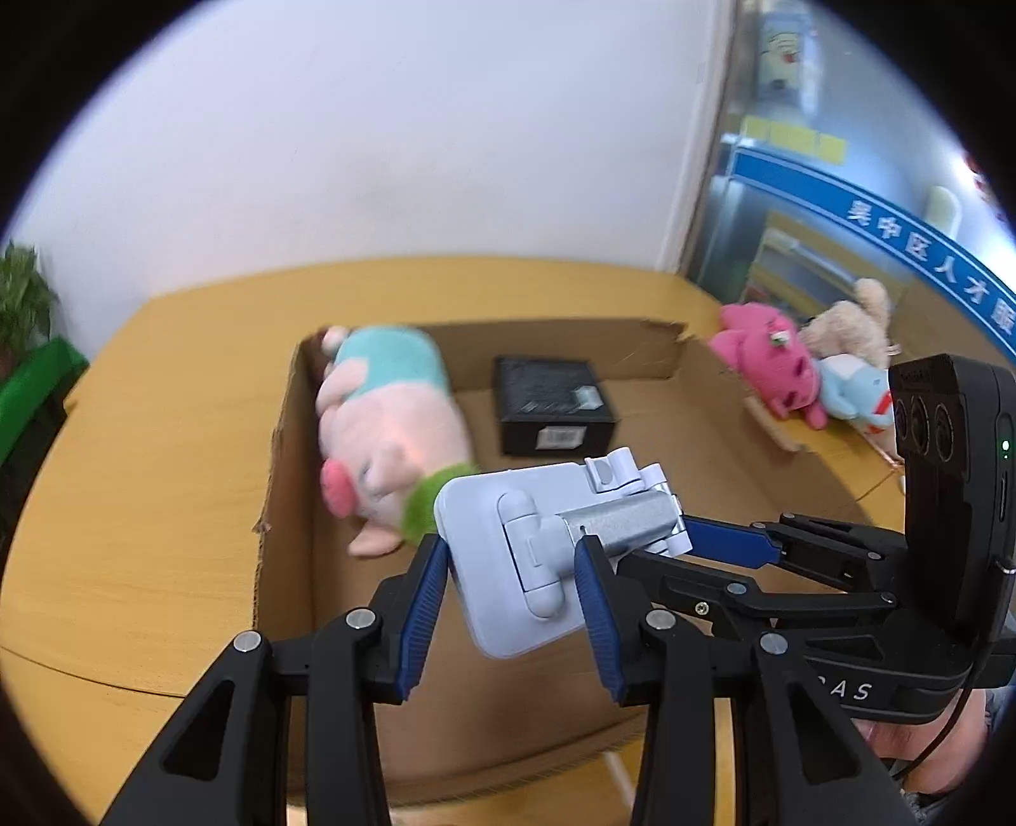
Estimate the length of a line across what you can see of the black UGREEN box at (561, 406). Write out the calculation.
Physical size ≈ 9.8 cm
Edge pixels: (495, 406), (610, 407)
Size in the image = √((610 − 495)² + (407 − 406)²) = 115 px
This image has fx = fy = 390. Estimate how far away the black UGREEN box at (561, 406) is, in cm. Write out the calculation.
Distance from the camera = focal length × physical size ÷ size in the image = 390 × 9.8 ÷ 115 = 33.2 cm
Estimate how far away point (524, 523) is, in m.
0.119
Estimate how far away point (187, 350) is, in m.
0.419
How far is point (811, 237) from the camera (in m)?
0.586
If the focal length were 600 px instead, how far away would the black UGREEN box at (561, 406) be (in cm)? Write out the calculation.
Distance from the camera = focal length × physical size ÷ size in the image = 600 × 9.8 ÷ 115 = 51.1 cm
